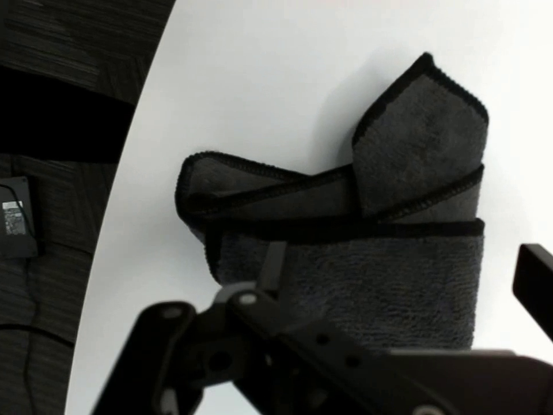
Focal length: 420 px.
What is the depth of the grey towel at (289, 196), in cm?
20.2
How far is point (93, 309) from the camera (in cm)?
24.8
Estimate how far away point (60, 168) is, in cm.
108.9
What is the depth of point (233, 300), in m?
0.113
